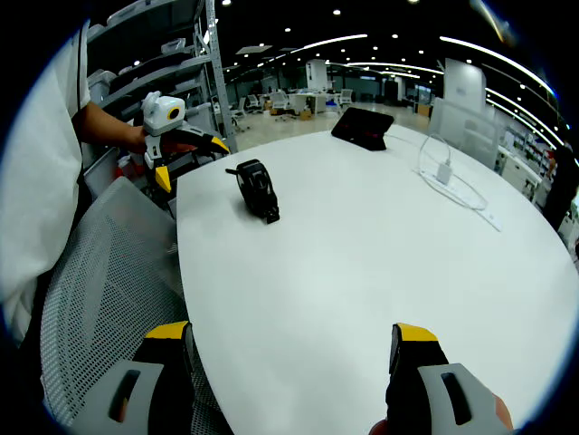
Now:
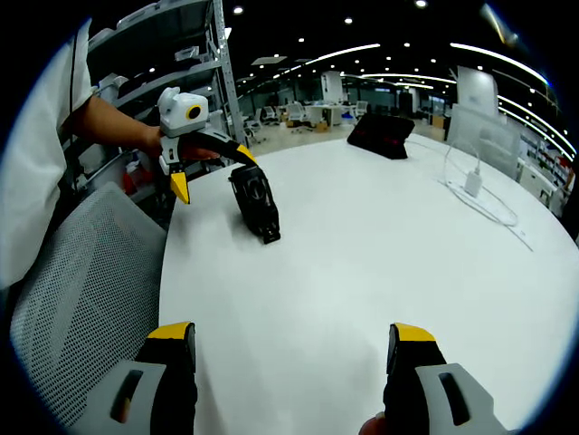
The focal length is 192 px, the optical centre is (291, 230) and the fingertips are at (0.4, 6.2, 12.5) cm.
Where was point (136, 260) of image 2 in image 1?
[153, 246]
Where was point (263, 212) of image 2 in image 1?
[265, 199]
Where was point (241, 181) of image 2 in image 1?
[247, 174]
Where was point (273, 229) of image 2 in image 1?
[274, 211]
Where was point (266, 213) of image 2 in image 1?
[267, 199]
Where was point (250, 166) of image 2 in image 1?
[252, 161]
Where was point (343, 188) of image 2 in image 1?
[329, 178]
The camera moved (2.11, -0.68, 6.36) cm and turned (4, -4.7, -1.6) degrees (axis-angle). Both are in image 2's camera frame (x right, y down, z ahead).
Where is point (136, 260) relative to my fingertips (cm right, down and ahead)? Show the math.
In image 1: (153, 246)
Lens distortion: too large to triangulate
Depth by eye ≈ 22.2 cm
Right of the camera ≈ -24.1 cm
Down from the camera ≈ 4.6 cm
Offset = (right, down, depth) - fingertips = (-24.1, 4.6, 22.2) - (0.4, 6.2, 12.5) = (-24.5, -1.6, 9.7) cm
Between the fingers? no
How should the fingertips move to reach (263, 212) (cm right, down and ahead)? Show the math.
In image 1: (265, 199)
Lens distortion: small
Without the rotation = (265, 199) rotated by (-4, 4.7, 1.6) degrees = (282, 212)
Parallax in x = 282 - 263 = 19 px
Pixels from centre = 282 - 291 = -9 px
Depth = (focal length · move right - pixels from centre · move ahead) / parallax = (192 · 2.11 - (-9) · 6.36) / 19 = (405.12 - (-57.24)) / 19 = 462.36 / 19 = 24.3 cm
Right of the camera = (x - centre x) · depth / focal length = (263 - 291) · 24.3 / 192 = -3.5 cm
Down from the camera = (y - centre y) · depth / focal length = (212 - 230) · 24.3 / 192 = -2.3 cm
Offset = (right, down, depth) - fingertips = (-3.5, -2.3, 24.3) - (0.4, 6.2, 12.5) = (-3.9, -8.5, 11.8) cm
Between the fingers? no
